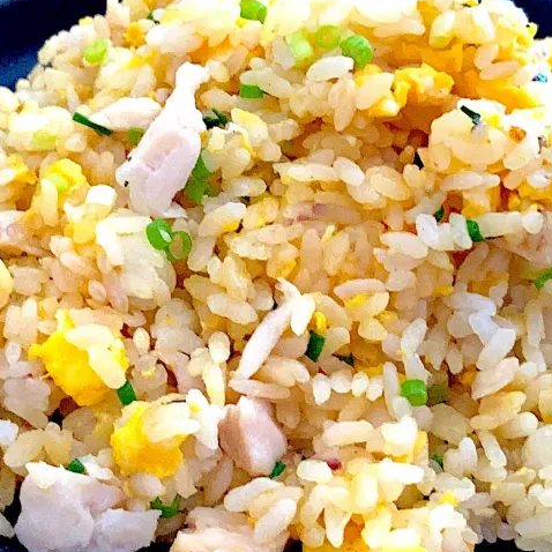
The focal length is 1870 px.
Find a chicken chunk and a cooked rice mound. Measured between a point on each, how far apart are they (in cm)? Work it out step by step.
Chicken chunk: pixel (166, 148), depth ≈ 33.9 cm
Cooked rice mound: pixel (298, 295), depth ≈ 33.4 cm
Difference in the image plane ≈ 3.5 cm
Depth difference = 33.9 - 33.4 = 0.5 cm
Distance = sqrt(difference in the image plane^2 + depth difference^2) = sqrt(3.5^2 + 0.5^2) = 3.5 cm
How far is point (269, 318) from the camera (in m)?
0.332
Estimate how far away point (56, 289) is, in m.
0.342
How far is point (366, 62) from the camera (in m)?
0.340
